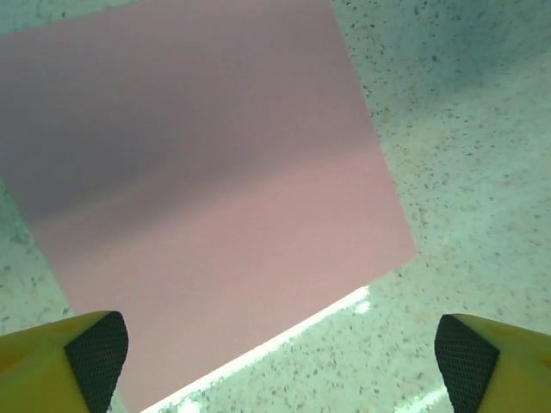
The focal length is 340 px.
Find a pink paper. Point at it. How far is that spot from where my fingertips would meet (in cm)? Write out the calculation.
Where the fingertips would meet: at (280, 329), depth ~ 9.3 cm
Pink paper: at (194, 171), depth ~ 17.4 cm
Forward = object depth - fingertip depth = 17.4 - 9.3 = 8.1 cm
Right of the fingertips ~ -4.3 cm
Down from the fingertips ~ -5.2 cm
Total distance = sqrt(forward**2 + right**2 + down**2) = sqrt(8.1**2 + (-4.3)**2 + (-5.2)**2) = 10.5 cm
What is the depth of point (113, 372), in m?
0.09
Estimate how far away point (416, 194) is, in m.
0.22
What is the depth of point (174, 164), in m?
0.17
